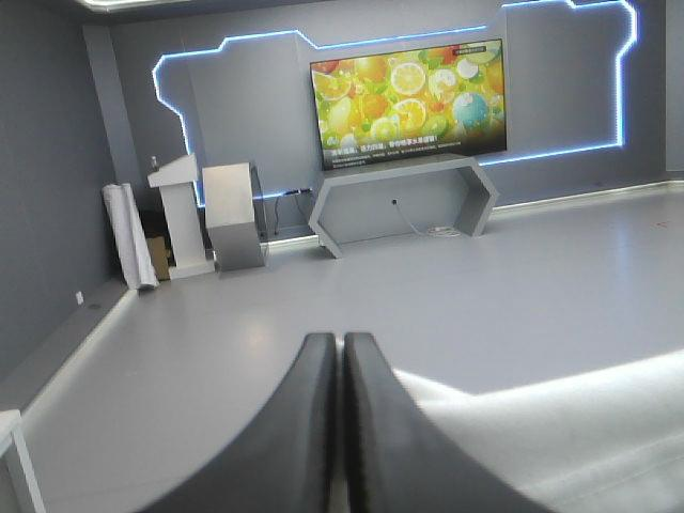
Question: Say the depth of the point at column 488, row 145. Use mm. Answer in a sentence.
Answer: Relative to the camera, the point at column 488, row 145 sits at a depth of 2993 millimeters.

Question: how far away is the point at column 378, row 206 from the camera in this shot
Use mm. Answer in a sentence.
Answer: Seen from the camera, the point at column 378, row 206 lies at a depth of 2761 millimeters.

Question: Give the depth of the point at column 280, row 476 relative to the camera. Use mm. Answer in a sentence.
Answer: Along the camera's viewing axis, the point at column 280, row 476 is 65 millimeters out.

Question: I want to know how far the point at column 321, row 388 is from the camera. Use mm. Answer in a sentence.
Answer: From the lens, the point at column 321, row 388 is about 94 millimeters away.

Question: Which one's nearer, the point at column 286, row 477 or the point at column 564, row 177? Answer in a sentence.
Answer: In this photo, of the point at column 286, row 477 and the point at column 564, row 177, the one closer to the camera is the point at column 286, row 477.

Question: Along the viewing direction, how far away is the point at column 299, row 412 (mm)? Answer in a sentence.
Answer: Along the camera's viewing axis, the point at column 299, row 412 is 83 millimeters out.

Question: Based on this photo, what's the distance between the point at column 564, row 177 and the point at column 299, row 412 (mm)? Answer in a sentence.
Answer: The estimated distance from the point at column 299, row 412 to the point at column 564, row 177 is 3315 millimeters.

